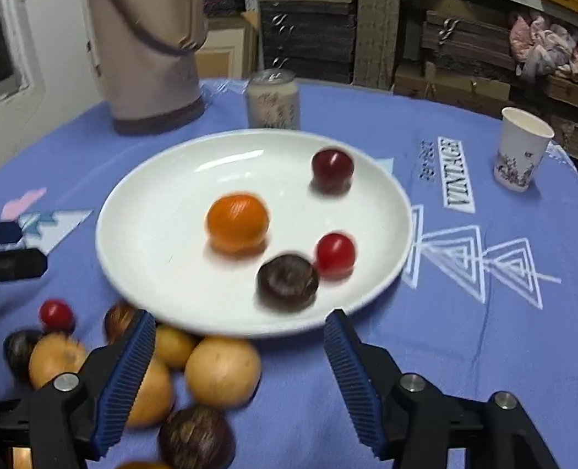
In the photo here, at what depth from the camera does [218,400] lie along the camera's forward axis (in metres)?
0.163

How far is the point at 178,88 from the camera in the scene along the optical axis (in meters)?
0.448

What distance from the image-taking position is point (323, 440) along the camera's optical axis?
0.530 feet

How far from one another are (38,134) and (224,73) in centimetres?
84.5

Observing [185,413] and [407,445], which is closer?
[407,445]

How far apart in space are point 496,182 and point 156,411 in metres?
0.418

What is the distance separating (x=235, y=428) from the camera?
0.545 feet

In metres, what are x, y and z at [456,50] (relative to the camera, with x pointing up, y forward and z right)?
(0.666, 1.007, 0.647)

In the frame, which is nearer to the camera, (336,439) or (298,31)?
(336,439)

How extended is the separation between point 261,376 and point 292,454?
2.09 inches

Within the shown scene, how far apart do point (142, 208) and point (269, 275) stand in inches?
6.05

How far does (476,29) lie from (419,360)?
1262mm

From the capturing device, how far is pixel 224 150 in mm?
355

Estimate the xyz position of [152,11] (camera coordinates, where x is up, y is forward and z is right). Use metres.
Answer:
(0.303, 0.355, -0.171)

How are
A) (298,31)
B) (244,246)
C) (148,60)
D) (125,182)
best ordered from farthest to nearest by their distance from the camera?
1. (298,31)
2. (148,60)
3. (125,182)
4. (244,246)

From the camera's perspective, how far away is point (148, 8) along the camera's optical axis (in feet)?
1.147

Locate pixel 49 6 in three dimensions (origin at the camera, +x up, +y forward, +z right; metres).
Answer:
(0.972, 0.898, -0.950)

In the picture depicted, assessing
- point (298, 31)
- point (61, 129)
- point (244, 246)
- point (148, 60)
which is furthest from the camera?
point (298, 31)

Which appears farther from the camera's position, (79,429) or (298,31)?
(298,31)

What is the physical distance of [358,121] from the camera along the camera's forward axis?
0.470 meters

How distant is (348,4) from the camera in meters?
1.059

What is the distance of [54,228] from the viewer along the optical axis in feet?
0.966

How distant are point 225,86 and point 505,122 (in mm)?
486
